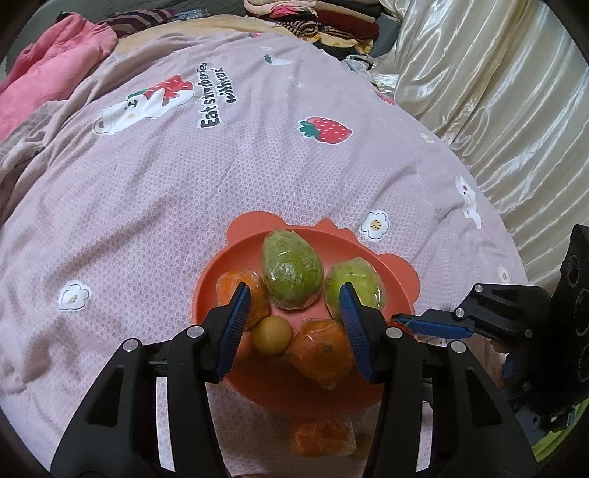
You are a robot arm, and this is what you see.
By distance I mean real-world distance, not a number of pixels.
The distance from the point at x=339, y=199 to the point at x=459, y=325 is 15 cm.
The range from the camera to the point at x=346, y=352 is 12 cm.
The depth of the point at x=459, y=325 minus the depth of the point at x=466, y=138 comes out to -90 cm.
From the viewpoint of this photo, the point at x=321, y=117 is 28 cm away.
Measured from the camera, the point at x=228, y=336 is 8 cm away.
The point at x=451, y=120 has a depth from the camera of 99 cm.
